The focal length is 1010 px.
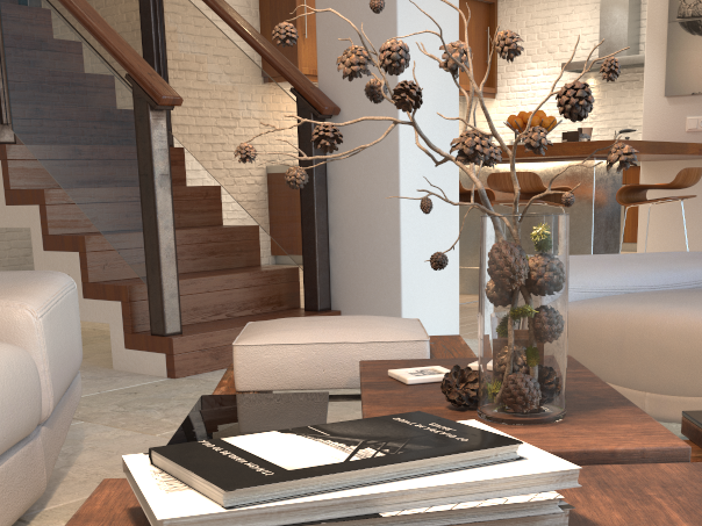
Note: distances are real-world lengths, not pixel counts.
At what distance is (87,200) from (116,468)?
1855mm

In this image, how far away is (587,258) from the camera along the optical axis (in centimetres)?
272

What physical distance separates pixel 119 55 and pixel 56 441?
6.54 ft

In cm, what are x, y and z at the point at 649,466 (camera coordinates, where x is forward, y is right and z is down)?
(113, 34, 23)

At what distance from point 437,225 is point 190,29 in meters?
1.54

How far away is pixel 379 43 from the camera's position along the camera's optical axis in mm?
4432

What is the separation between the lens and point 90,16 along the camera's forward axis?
161 inches

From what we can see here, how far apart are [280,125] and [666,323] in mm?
2839

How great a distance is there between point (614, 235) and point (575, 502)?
5.54m

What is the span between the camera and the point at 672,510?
97cm

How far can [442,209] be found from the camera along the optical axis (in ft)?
15.3

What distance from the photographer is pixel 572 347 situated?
7.93 feet

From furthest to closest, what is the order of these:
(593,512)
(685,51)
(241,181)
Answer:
(685,51) → (241,181) → (593,512)

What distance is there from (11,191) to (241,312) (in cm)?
111

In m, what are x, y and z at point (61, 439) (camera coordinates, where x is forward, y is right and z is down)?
(2.39, -0.69, 0.42)

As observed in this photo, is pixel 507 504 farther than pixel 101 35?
No

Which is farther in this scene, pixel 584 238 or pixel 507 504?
pixel 584 238

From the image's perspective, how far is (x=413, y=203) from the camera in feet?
14.7

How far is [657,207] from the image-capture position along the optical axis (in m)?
8.06

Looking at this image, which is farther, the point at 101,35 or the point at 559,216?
the point at 101,35

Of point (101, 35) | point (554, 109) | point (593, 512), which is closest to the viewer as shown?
point (593, 512)

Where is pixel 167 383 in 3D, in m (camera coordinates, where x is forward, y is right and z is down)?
(3.82, -0.69, 0.45)

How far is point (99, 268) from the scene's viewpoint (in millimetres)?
4254
